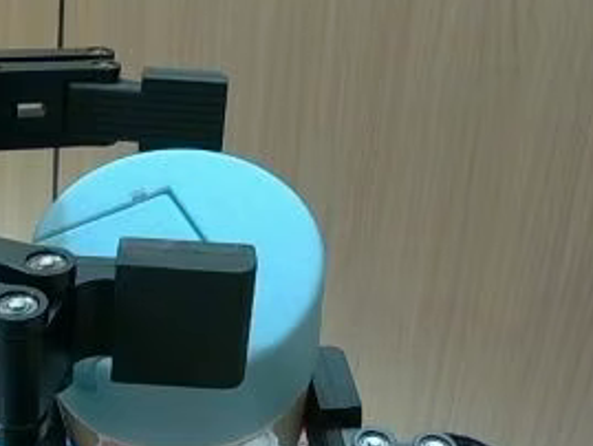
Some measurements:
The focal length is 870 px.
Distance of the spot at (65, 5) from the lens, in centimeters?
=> 63.0 cm from the camera.
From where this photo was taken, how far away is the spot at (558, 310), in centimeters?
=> I'd say 53.3 cm.
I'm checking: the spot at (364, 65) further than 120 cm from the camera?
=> Nope
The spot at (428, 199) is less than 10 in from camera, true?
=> Nope
